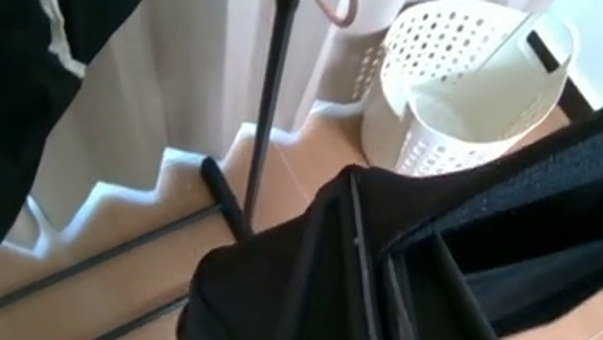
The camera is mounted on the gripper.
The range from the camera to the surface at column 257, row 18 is 1.11 m.
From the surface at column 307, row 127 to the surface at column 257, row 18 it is 0.43 m.
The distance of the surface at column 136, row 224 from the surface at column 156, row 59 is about 0.42 m.
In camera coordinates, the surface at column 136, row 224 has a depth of 1.30 m.
